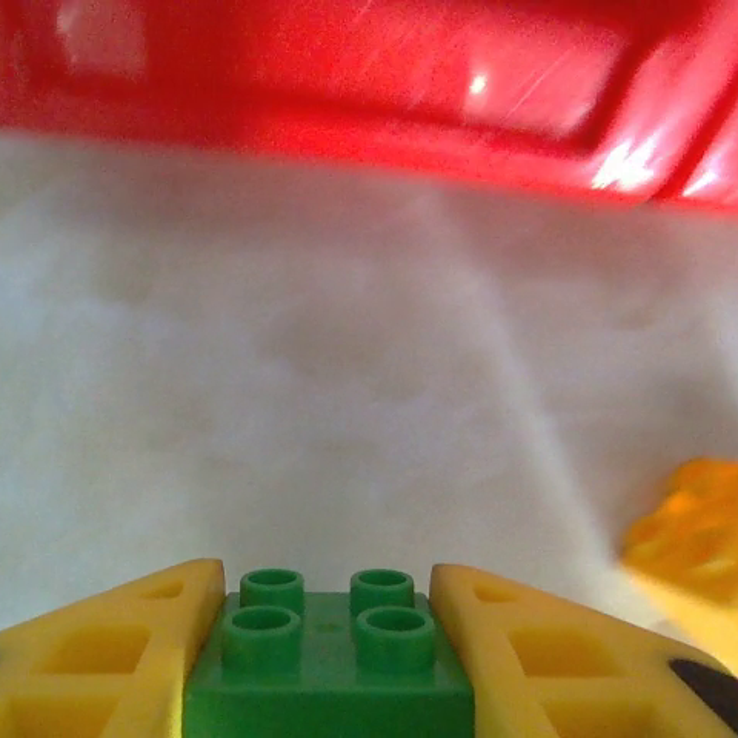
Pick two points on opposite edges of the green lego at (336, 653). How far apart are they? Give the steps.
Actual size ≈ 3.1 cm
Edges: (202, 653), (454, 653)
Size in pixels = 454 - 202 = 252 px
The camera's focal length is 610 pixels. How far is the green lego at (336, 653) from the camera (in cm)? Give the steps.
Depth = focal length * actual size / size in pixels = 610 * 3.1 / 252 = 7.5 cm
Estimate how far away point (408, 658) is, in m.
0.068
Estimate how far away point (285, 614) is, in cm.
7.6
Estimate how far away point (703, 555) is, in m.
0.110
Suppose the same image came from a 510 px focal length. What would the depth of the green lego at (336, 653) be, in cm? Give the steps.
Depth = focal length * actual size / size in pixels = 510 * 3.1 / 252 = 6.3 cm
